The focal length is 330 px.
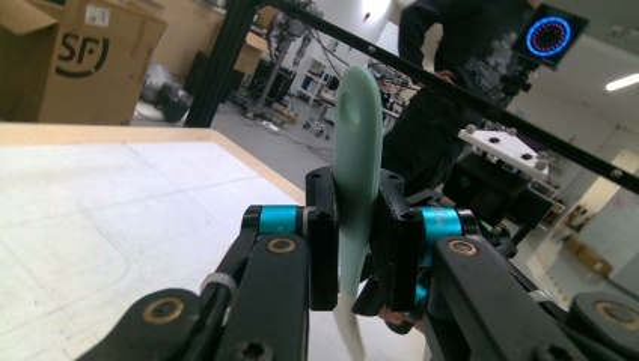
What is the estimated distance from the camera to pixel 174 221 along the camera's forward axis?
384mm

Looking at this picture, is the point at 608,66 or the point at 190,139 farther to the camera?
the point at 608,66

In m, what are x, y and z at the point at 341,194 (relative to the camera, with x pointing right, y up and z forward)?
(0.007, -0.005, 0.101)

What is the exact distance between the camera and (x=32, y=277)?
0.810ft

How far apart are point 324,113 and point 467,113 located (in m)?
3.760

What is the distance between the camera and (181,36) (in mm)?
2970

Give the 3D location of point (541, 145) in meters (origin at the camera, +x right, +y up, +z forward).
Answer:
(0.640, 0.100, 0.936)

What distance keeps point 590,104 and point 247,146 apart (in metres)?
5.668

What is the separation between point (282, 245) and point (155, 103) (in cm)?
258.8

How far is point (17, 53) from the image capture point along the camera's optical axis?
1.349m

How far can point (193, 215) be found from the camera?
412mm

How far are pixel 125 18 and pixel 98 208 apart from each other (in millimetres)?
1547

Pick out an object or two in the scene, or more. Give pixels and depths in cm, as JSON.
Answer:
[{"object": "green handle", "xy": [357, 181], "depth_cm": 9.5}]

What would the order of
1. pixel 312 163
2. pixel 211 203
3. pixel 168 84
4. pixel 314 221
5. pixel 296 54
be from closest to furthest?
pixel 314 221, pixel 211 203, pixel 168 84, pixel 312 163, pixel 296 54

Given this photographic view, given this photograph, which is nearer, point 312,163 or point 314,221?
point 314,221

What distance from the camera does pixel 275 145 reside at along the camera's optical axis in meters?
3.035

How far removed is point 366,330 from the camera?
383 mm

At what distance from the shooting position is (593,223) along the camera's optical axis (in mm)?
5158
